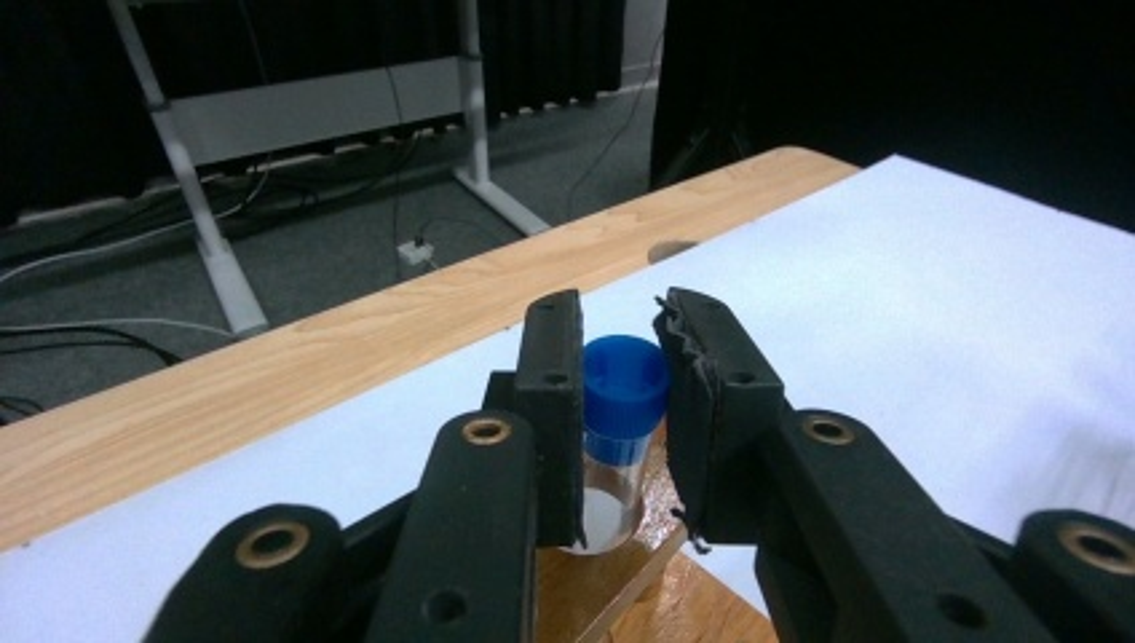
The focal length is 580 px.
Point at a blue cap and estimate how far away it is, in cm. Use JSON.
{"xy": [625, 360], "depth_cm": 9.0}
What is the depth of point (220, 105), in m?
1.313
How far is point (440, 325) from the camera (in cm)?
32.9
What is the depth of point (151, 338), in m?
1.228
